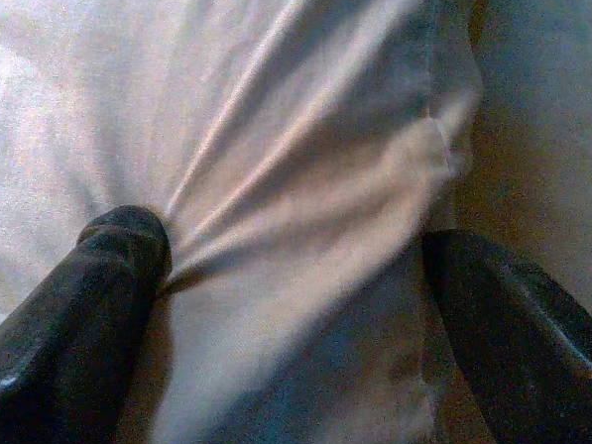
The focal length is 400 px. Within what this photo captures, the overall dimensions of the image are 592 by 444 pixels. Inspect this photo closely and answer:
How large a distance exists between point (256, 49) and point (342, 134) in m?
0.03

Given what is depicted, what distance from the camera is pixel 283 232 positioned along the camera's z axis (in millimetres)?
92

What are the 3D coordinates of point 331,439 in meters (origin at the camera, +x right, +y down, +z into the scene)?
(0.007, 0.045, 0.082)

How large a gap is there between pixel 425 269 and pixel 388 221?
0.060 ft

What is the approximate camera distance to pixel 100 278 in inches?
2.69

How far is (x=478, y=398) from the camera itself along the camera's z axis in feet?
0.26

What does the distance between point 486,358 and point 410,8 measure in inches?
3.20

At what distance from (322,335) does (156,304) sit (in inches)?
1.51

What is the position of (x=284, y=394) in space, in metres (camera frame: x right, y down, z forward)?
(-0.002, 0.035, 0.080)

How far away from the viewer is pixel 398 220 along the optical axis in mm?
91

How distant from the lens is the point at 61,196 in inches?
3.92

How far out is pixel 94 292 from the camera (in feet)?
0.22

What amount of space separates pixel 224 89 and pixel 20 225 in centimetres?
6.2

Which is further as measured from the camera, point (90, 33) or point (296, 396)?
point (90, 33)

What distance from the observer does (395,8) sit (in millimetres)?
95

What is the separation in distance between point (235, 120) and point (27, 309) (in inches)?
2.28

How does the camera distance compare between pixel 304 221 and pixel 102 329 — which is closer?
pixel 102 329

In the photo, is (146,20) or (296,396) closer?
(296,396)

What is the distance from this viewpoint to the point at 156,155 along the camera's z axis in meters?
0.10

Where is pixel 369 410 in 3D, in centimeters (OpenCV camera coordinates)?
(1.6, 4.1, 8.6)

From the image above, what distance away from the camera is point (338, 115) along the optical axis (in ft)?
0.30
